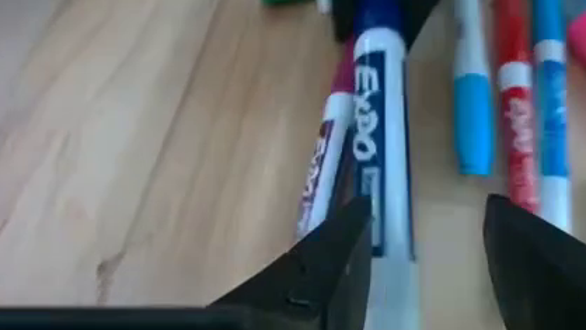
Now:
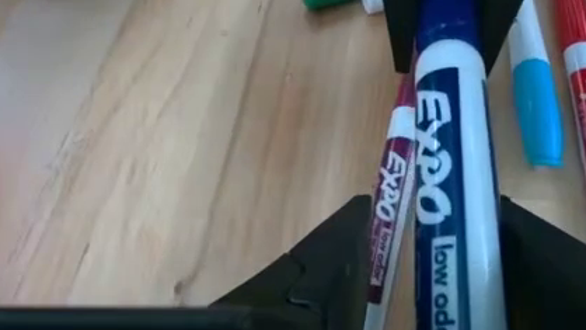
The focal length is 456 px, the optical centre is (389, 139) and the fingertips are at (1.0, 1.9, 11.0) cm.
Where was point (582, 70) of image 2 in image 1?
[512, 88]
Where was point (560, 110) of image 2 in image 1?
[491, 124]
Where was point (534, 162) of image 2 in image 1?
[465, 170]
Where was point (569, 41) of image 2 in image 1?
[505, 60]
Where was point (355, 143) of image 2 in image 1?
[297, 138]
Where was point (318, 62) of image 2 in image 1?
[269, 55]
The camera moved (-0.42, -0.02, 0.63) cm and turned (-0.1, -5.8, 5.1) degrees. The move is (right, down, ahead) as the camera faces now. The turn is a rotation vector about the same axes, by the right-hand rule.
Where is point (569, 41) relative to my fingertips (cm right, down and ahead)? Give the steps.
Match in image 1: (505, 60)
Lens distortion: small, but there's too little parallax to triangulate reliably
Depth by eye ≈ 16.0 cm
Right of the camera = (x − centre x) × depth ÷ focal length = (569 − 389) × 16.0 ÷ 456 = 6.3 cm
Down from the camera = (y − centre y) × depth ÷ focal length = (41 − 139) × 16.0 ÷ 456 = -3.4 cm
From the fingertips = (right, down, depth) − fingertips = (6.3, -3.4, 16.0) − (1.0, 1.9, 11.0) = (5.3, -5.3, 5.0) cm
Between the fingers? no
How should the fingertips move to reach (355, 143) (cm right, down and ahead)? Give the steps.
Match in image 1: (297, 138)
Lens distortion: small
Without the rotation = (297, 138) rotated by (0.1, 5.8, -5.1) degrees = (344, 143)
Parallax in x = 344 − 355 = -11 px
Pixels from centre = 344 − 389 = -45 px
Depth = (focal length × move right − pixels from centre × move ahead) ÷ parallax = (456 × (-0.42) − (-45) × 0.63) ÷ (-11) = (-191.52 − (-28.35)) ÷ (-11) = -163.17 ÷ (-11) = 14.8 cm
Right of the camera = (x − centre x) × depth ÷ focal length = (355 − 389) × 14.8 ÷ 456 = -1.1 cm
Down from the camera = (y − centre y) × depth ÷ focal length = (143 − 139) × 14.8 ÷ 456 = 0.1 cm
From the fingertips = (right, down, depth) − fingertips = (-1.1, 0.1, 14.8) − (1.0, 1.9, 11.0) = (-2.1, -1.8, 3.8) cm
Between the fingers? no
